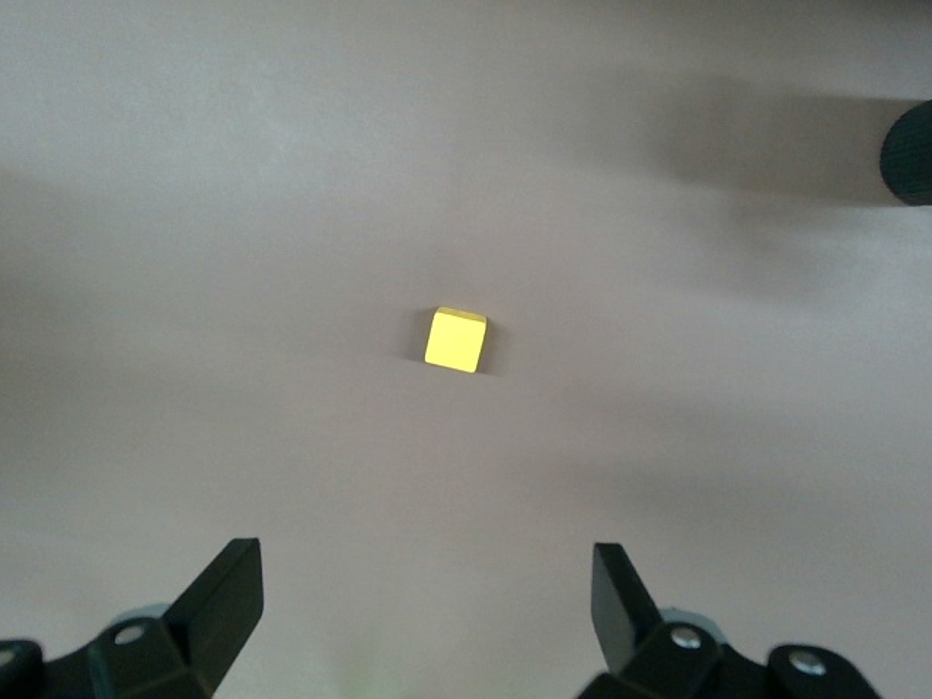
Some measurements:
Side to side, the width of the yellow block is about 4.9 cm.
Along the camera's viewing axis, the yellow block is 52.5 cm out.
